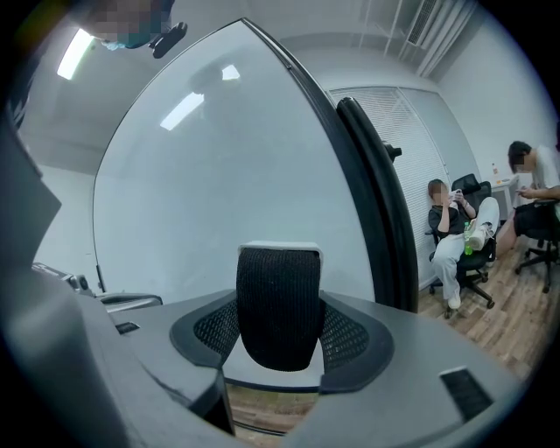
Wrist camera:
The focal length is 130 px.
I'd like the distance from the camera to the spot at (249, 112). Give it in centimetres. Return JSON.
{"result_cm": 12.0}
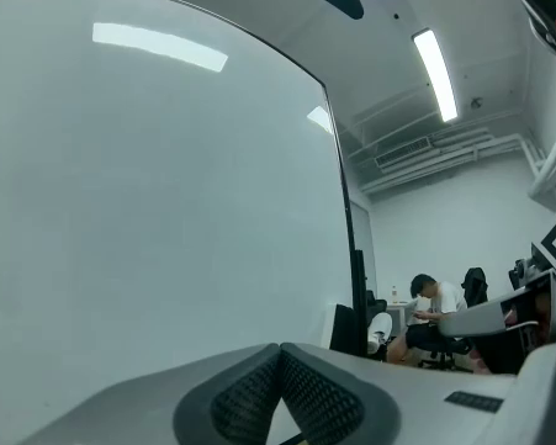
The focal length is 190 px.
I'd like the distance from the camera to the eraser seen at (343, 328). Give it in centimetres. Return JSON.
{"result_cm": 25.0}
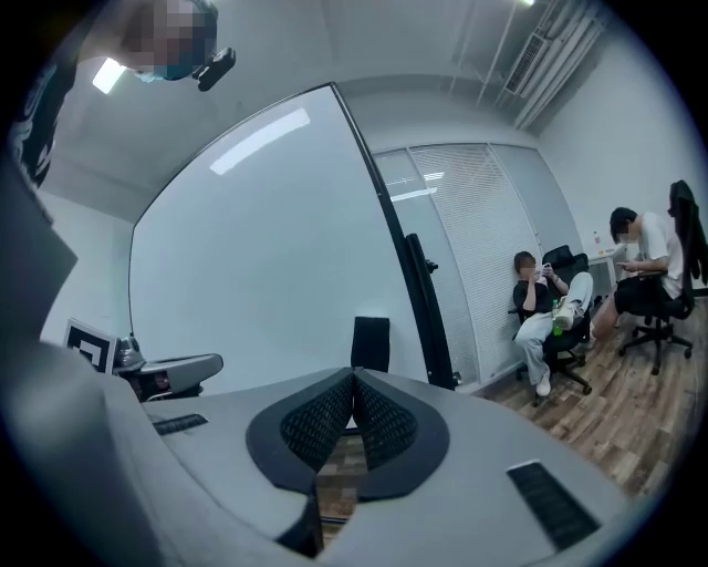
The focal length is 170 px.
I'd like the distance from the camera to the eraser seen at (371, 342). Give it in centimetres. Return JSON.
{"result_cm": 23.8}
